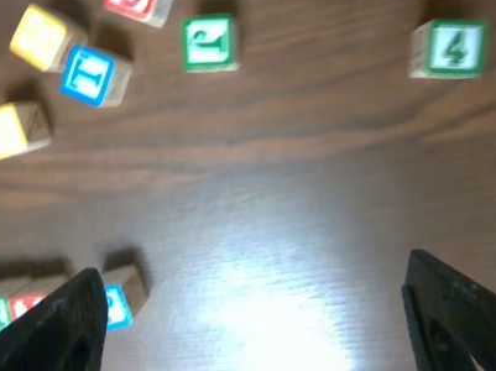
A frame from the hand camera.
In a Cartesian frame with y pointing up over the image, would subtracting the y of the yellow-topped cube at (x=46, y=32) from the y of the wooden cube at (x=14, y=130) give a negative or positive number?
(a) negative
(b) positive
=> (a)
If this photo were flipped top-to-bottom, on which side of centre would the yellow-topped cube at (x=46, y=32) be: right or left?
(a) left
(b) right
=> (a)
